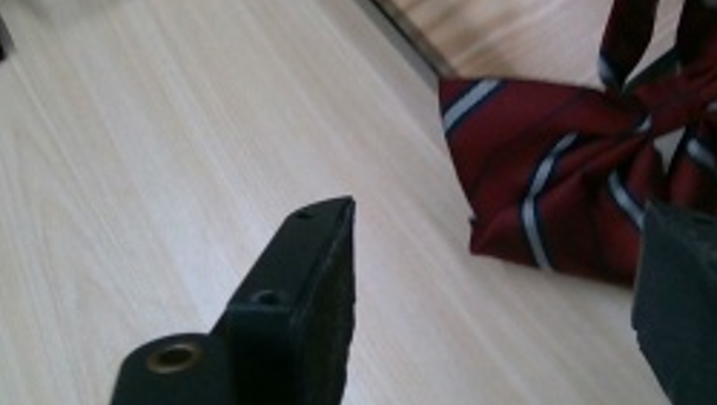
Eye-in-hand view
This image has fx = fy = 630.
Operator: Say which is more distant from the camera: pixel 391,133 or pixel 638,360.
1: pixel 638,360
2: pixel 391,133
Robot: 2
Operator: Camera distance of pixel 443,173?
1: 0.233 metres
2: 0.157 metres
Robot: 1
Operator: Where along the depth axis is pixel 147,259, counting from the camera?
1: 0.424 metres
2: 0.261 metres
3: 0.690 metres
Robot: 2
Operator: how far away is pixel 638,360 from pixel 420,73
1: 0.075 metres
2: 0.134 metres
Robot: 2
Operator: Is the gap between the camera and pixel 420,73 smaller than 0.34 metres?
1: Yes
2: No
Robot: 1
